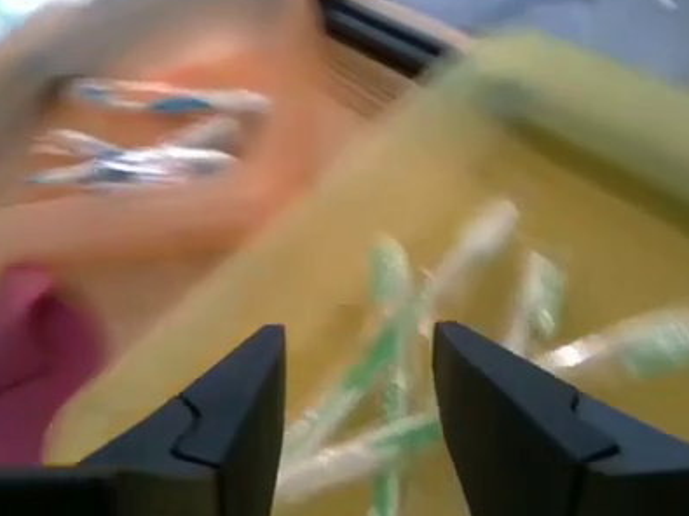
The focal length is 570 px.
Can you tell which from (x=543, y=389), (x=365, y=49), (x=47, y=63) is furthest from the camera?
(x=47, y=63)

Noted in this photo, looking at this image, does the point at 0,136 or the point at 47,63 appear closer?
the point at 0,136

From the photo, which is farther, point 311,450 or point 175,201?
point 175,201

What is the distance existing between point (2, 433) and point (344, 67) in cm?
28.8

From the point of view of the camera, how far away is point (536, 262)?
24.1 cm

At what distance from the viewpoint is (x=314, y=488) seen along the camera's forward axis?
222mm

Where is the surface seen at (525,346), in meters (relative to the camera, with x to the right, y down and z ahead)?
(0.071, 0.035, 0.227)

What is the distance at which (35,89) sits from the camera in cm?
43.0

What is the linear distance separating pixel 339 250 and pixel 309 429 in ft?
0.252

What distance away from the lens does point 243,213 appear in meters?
0.281

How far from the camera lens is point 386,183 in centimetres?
24.8

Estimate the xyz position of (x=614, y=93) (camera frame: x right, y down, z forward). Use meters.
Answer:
(0.104, -0.064, 0.220)

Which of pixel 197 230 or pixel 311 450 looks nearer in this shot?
pixel 311 450

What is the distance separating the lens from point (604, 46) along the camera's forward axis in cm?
138.8

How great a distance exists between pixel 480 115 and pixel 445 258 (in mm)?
68

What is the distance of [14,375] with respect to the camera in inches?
11.56

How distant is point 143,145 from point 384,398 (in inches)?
9.79

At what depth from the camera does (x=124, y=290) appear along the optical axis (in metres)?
0.324

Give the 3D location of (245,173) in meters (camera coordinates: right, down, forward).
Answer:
(-0.046, -0.039, 0.258)

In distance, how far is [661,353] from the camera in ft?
0.699

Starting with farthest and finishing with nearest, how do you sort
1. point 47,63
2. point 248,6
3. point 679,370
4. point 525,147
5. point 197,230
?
point 47,63 → point 248,6 → point 197,230 → point 525,147 → point 679,370

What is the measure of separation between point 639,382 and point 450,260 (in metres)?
0.085

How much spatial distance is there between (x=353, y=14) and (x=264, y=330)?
306 millimetres
